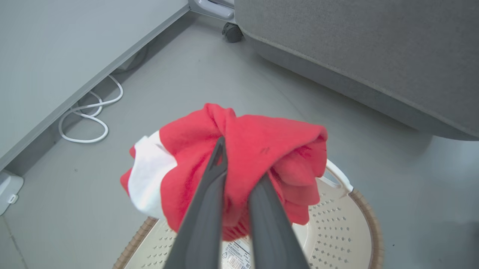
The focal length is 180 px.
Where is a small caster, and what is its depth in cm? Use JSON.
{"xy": [232, 32], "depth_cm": 55.9}
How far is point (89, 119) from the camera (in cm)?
47.4
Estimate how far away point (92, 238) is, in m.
0.344
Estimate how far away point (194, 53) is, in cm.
56.7
